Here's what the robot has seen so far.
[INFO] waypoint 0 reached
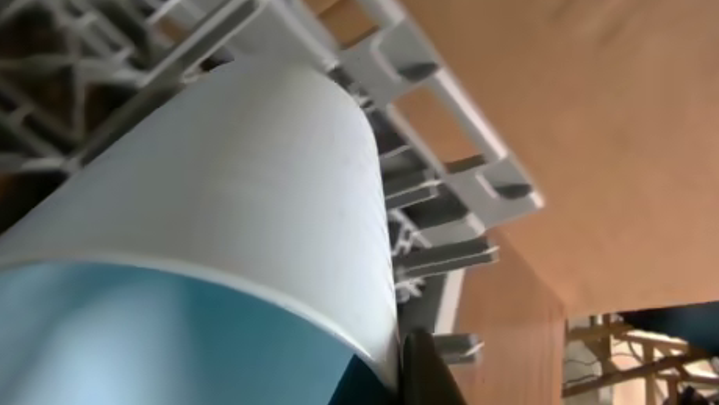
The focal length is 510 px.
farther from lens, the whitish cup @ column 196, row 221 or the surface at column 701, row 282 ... The surface at column 701, row 282.
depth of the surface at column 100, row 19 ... 215 mm.
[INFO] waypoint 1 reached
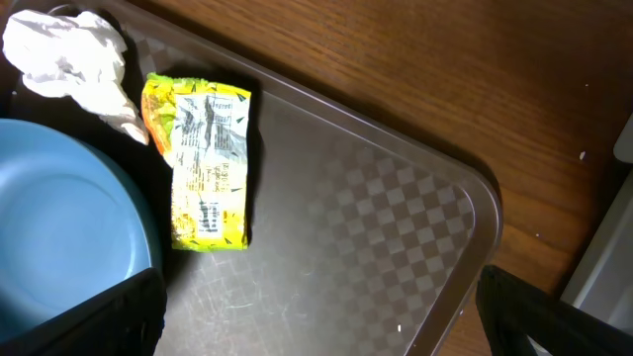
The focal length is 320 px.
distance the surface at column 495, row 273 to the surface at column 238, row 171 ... 178 mm.
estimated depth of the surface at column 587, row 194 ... 247 mm.
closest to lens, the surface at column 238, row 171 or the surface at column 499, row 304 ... The surface at column 499, row 304.
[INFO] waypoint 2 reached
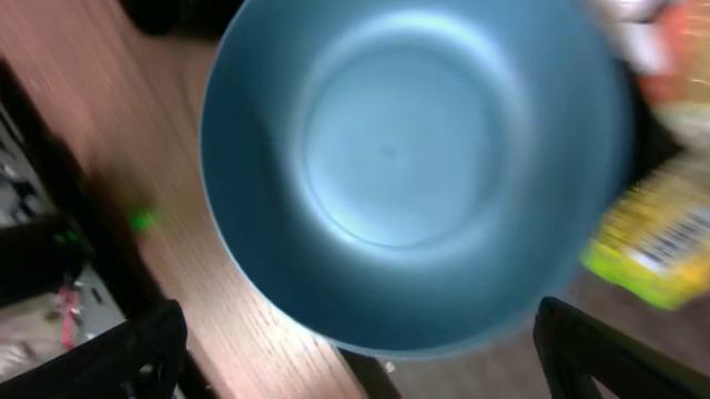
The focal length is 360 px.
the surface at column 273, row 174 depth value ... 227 mm.
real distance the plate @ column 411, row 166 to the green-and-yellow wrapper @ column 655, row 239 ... 115 mm.
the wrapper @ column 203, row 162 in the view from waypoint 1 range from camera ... 224 mm.
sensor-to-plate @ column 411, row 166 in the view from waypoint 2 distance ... 205 mm.
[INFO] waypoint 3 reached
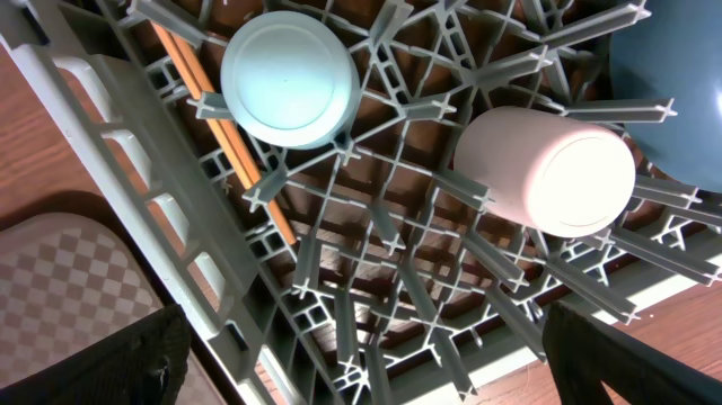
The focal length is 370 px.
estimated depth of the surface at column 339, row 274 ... 291 mm.
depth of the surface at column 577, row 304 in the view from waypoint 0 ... 512 mm.
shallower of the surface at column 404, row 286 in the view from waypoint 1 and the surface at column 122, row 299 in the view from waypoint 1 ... The surface at column 122, row 299 in the view from waypoint 1.
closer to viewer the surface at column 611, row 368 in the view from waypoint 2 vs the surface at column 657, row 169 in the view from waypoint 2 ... The surface at column 611, row 368 in the view from waypoint 2.
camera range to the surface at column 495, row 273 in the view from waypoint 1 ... 88 mm.
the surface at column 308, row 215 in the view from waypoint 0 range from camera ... 91 mm.
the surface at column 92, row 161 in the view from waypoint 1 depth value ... 236 mm.
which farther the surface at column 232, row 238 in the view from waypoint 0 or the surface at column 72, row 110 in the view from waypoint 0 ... The surface at column 72, row 110 in the view from waypoint 0.
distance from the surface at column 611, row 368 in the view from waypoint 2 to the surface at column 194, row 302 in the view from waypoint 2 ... 288 mm.
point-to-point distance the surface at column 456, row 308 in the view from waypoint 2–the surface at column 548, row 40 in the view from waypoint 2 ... 130 mm.
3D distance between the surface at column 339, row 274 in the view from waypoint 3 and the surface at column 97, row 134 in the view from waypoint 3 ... 185 mm.
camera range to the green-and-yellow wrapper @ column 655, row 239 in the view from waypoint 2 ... 151 mm.
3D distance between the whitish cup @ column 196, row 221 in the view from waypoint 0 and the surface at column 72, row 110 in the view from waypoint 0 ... 151 mm.
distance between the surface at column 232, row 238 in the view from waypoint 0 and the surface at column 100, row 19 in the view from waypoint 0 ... 183 mm.
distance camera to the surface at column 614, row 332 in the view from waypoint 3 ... 75 mm.
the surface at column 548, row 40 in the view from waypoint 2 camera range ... 149 mm.
